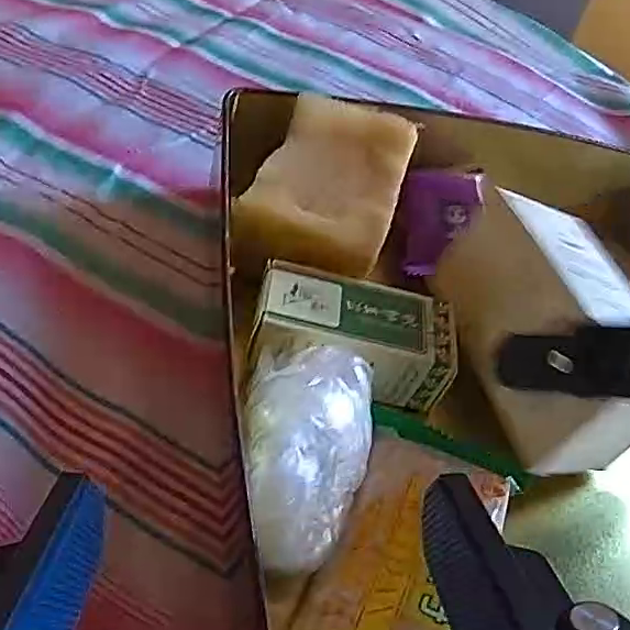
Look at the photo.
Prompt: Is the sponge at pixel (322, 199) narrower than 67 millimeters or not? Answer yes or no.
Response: yes

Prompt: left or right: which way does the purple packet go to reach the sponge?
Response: left

